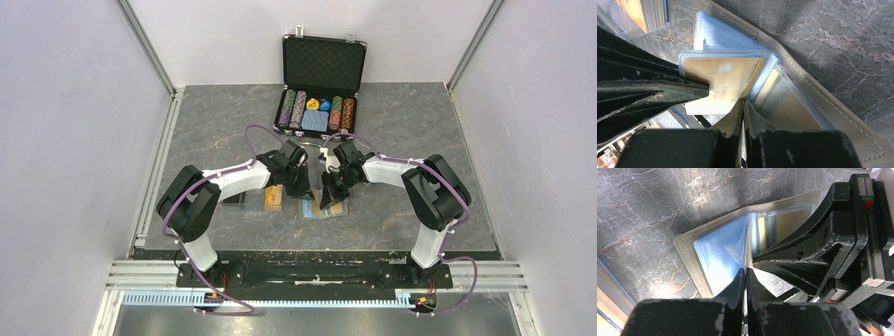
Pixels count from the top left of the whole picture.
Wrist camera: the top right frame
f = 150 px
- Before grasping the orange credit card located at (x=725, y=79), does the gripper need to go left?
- yes
